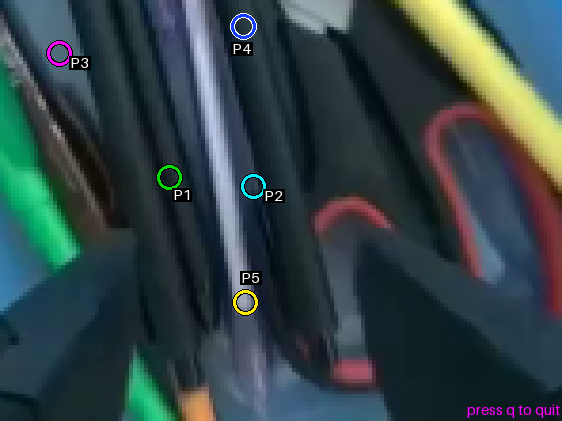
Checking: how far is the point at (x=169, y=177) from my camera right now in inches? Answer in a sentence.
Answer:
The estimated depth of the point at (x=169, y=177) from the camera is 6.5 inches.
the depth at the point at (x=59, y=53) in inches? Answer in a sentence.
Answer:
Seen from the camera, the point at (x=59, y=53) lies at a depth of 6.6 inches.
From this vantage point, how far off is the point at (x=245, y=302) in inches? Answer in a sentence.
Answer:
The point at (x=245, y=302) has a depth from the camera of 6.5 inches.
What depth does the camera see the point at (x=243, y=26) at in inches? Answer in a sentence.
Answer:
The camera's distance to the point at (x=243, y=26) comes out to 6.2 inches.
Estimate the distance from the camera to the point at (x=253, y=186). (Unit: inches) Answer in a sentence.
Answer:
Measured from the camera, the point at (x=253, y=186) is 6.6 inches away.
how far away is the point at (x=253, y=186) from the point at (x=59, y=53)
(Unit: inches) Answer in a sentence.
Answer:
The straight-line distance between the point at (x=59, y=53) and the point at (x=253, y=186) is 2.4 inches.
